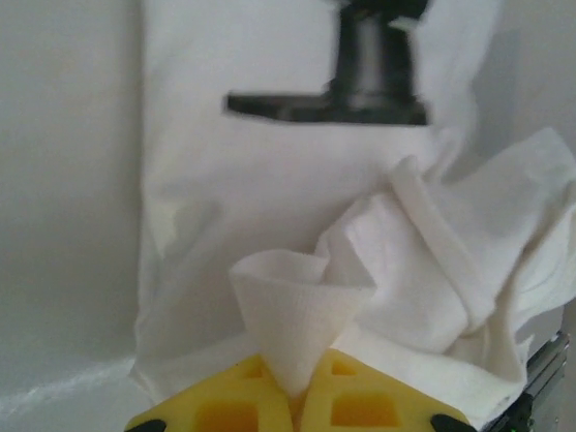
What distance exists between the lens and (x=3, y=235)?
0.105m

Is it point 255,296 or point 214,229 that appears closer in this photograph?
point 255,296

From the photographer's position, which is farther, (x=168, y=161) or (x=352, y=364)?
(x=168, y=161)

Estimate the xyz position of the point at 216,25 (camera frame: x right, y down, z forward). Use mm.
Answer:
(-25, -66, 140)

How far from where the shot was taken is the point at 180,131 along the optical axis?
5.34 inches

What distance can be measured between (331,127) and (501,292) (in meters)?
0.098

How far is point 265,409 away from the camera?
0.067 metres

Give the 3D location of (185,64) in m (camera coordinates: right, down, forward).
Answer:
(-0.034, -0.050, 0.134)

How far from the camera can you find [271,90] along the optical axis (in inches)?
6.32

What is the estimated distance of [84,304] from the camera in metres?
0.120

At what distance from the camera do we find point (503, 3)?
0.998ft

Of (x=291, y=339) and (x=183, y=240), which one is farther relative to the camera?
(x=183, y=240)

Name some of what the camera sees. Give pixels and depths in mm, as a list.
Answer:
- t-shirt (294, 316): 73 mm

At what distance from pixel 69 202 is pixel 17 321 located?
35mm

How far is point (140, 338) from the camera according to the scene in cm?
13.2

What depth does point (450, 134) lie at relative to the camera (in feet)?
0.880

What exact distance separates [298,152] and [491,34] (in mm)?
216

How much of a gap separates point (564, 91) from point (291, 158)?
0.423 metres
